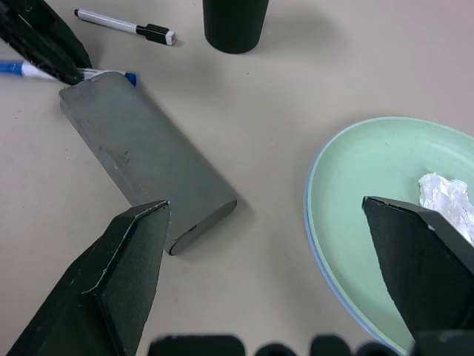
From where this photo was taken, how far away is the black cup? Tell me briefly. About 10.6 inches from the camera.
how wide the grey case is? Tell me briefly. The grey case: about 2.5 inches.
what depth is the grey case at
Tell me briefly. About 8.5 inches.
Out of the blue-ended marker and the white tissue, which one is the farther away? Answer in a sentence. The blue-ended marker lies farther out.
